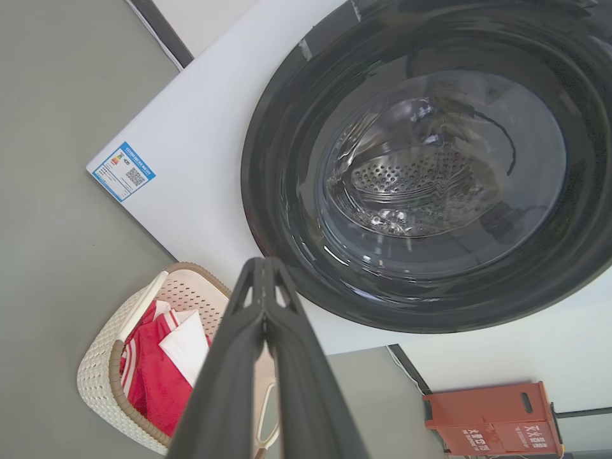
What's the difference between how far the point at (89, 168) is and how far the point at (75, 345) is from the camera? In m, please. -> 0.077 m
What's the difference between how far the point at (7, 57) is and how far the point at (125, 425) is from the camera? In m, please. -> 0.089 m
Which has the larger distance to the camera, the point at (601, 262) or the point at (94, 120)? -> The point at (94, 120)
What's the z-distance of the point at (597, 204) from the camera? In m, please. -> 0.375 m
